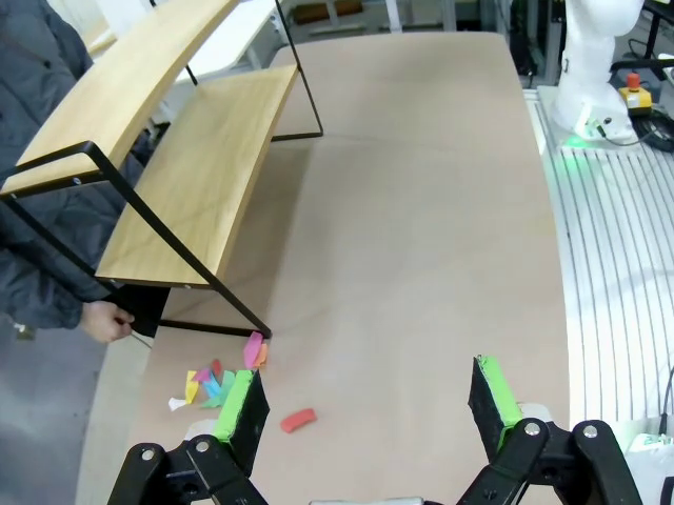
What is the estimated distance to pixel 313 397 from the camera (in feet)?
1.507

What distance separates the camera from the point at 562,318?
17.05 inches

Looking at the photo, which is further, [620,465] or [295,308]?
[295,308]

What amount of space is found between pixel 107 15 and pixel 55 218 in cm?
164.2

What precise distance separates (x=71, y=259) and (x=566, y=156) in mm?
940

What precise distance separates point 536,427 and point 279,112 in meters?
0.524

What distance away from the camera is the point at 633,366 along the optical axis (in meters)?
0.487

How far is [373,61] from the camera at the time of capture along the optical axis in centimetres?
81.9

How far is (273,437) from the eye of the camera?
441mm

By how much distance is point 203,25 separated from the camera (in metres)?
0.328

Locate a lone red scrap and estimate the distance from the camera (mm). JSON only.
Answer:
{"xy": [297, 422], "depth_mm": 442}

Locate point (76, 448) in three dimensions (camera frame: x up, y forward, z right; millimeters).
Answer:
(-900, 1341, -1258)

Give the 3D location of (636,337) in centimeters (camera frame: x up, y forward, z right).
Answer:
(-13.4, 51.0, 51.0)

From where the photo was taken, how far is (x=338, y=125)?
0.712 metres

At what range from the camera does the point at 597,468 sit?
69 millimetres

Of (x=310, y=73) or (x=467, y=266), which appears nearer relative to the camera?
(x=467, y=266)

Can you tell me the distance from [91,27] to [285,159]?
8.231ft

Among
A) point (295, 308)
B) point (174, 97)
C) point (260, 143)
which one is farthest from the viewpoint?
point (174, 97)
